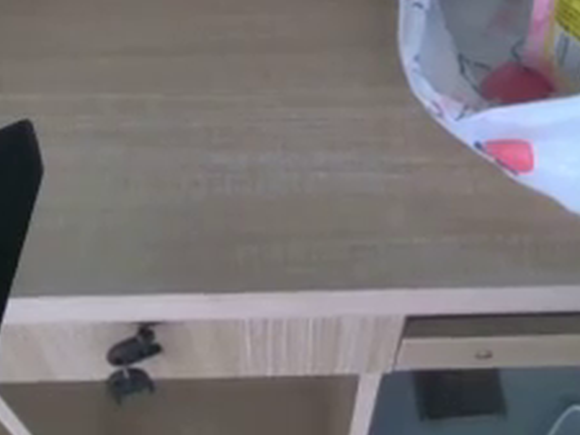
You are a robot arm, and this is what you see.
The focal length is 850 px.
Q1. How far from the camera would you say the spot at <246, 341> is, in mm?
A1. Around 491 mm.

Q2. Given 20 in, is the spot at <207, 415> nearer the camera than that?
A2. no

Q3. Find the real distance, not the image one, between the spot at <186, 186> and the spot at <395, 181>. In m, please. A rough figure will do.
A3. Roughly 0.11 m.

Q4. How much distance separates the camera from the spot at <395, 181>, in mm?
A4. Estimated at 453 mm.

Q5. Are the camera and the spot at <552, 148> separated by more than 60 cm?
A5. no

